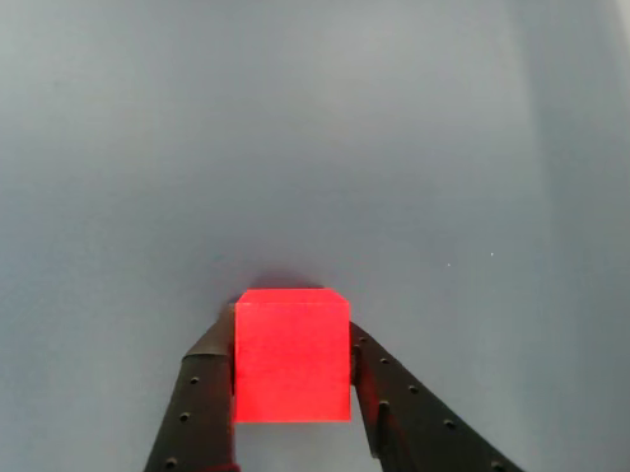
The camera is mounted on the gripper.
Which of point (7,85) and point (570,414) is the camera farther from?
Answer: Farther: point (570,414)
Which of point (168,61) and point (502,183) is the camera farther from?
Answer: Farther: point (502,183)
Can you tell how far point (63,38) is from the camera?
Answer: Point (63,38) sits about 5.3 inches away.
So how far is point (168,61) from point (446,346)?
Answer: The distance is about 7.7 inches.
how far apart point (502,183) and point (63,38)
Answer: Approximately 9.1 inches.
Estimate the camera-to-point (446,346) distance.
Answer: Estimated at 6.5 inches.
